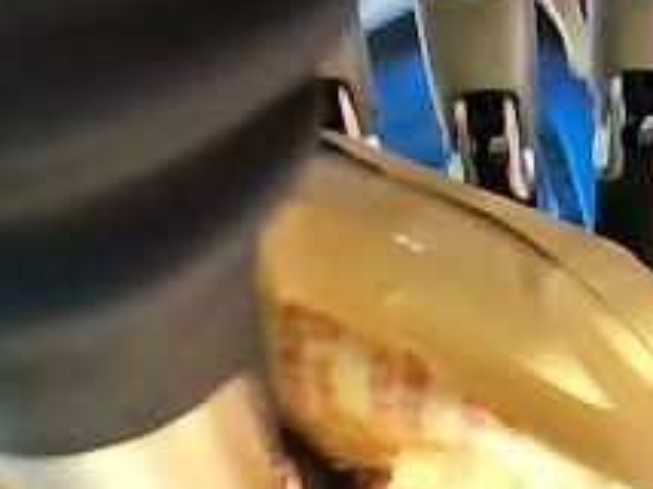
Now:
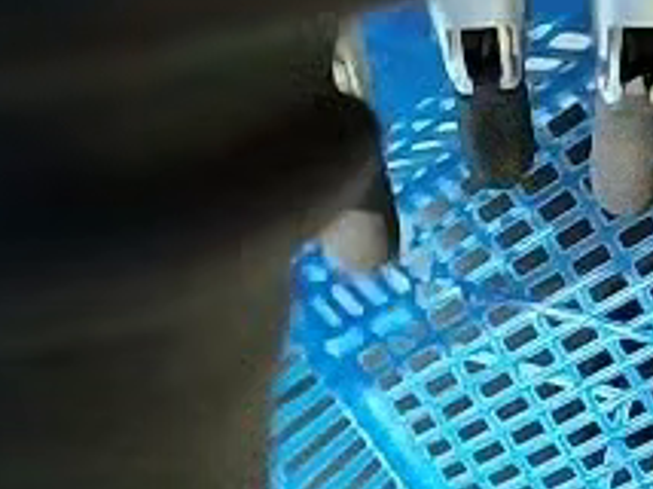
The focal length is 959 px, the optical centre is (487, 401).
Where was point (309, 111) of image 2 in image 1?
on the gripper
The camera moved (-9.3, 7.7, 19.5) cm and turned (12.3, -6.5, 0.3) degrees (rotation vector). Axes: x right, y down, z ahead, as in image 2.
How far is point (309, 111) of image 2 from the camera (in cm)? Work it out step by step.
Match in image 1: it moves with the camera, so can't triangulate
Depth ≈ 6.8 cm
